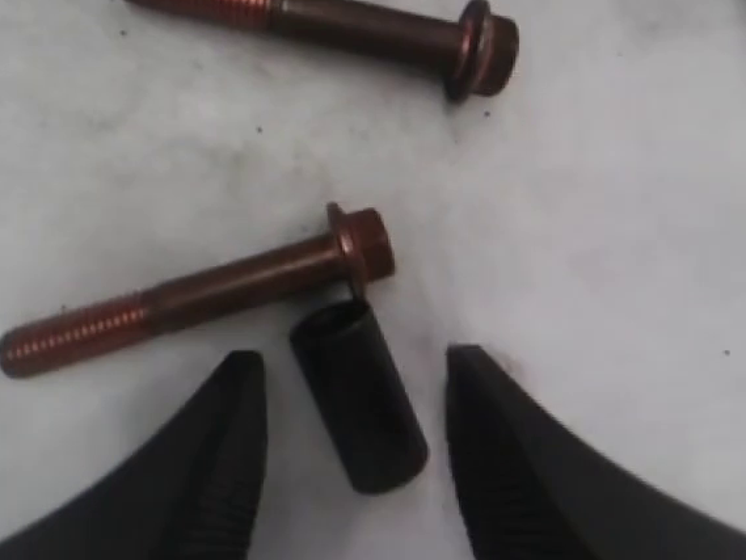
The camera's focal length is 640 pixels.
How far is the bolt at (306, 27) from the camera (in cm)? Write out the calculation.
True span ≈ 7.2 cm
Edges: (139, 4), (516, 56)
Span in pixels = √((516 - 139)² + (56 - 4)²) = 381 px
Distance from the camera = focal length × true span / span in pixels = 640 × 7.2 / 381 = 12.1 cm
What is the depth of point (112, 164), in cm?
13.0
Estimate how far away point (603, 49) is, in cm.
15.0
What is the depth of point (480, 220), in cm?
14.7
